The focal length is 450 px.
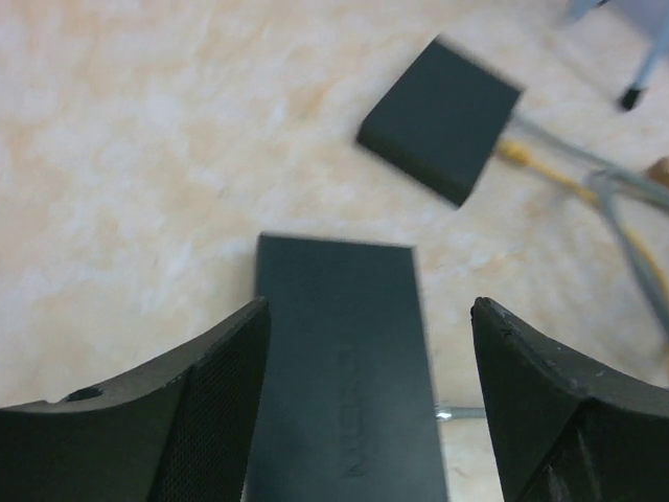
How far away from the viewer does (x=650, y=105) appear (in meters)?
0.51

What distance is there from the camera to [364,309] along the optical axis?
0.26 meters

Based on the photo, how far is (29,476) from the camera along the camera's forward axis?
53 mm

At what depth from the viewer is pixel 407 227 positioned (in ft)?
1.09

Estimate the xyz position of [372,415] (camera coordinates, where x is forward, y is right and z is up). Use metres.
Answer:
(0.233, 0.020, -0.086)

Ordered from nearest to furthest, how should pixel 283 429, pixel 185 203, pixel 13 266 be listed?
pixel 283 429 < pixel 13 266 < pixel 185 203

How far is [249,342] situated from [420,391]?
5.83 inches

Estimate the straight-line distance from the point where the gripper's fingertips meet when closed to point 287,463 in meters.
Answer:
0.11

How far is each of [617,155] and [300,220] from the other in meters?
0.35

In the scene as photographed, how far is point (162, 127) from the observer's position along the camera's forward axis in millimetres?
327

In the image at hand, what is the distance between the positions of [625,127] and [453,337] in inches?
14.04

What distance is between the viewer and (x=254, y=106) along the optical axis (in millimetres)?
357

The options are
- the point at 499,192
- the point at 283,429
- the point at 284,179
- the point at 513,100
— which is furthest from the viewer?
the point at 513,100

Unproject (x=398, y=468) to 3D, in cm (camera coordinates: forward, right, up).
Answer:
(22.3, 3.2, -10.9)

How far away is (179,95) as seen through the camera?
1.133 ft

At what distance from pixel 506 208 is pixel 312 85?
0.19 meters

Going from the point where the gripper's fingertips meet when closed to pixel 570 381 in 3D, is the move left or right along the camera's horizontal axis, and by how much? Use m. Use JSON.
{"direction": "right", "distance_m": 0.030}

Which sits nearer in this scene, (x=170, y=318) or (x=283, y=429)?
(x=283, y=429)

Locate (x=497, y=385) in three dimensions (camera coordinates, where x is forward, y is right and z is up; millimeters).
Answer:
(118, 44, -36)

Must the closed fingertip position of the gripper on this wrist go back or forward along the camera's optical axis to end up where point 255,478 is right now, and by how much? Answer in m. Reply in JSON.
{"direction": "forward", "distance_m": 0.059}

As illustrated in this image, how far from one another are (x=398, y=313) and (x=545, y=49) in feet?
1.38

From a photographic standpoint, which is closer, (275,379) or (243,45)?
(275,379)

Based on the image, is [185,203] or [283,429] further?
[185,203]

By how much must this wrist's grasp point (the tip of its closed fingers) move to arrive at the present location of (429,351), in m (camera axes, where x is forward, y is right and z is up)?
(0.137, 0.048, -0.045)

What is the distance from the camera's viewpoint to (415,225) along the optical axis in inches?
13.16

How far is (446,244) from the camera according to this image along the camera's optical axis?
0.33 m
